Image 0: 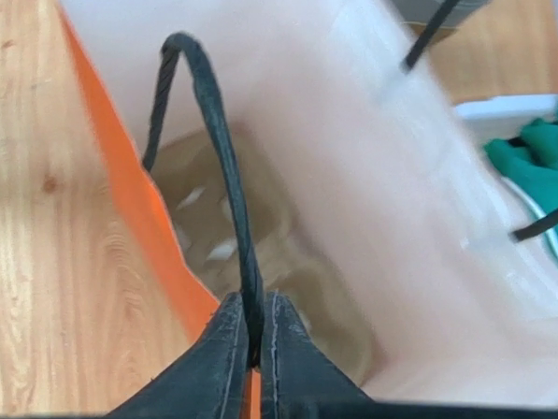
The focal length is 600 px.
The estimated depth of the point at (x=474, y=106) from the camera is 541 mm.
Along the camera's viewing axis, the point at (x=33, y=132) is 517 mm out.
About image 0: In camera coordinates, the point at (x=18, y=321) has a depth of 480 mm.
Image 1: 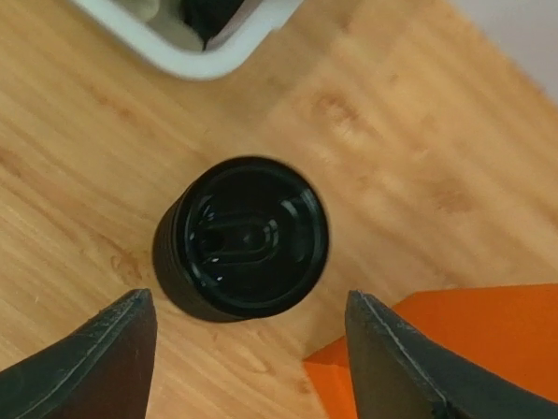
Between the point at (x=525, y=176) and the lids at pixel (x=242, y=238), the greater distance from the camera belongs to the point at (x=525, y=176).
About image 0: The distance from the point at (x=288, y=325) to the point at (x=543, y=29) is 728 mm.
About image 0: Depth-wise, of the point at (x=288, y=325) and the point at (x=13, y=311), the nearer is the point at (x=288, y=325).
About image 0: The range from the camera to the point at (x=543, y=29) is 732 mm.
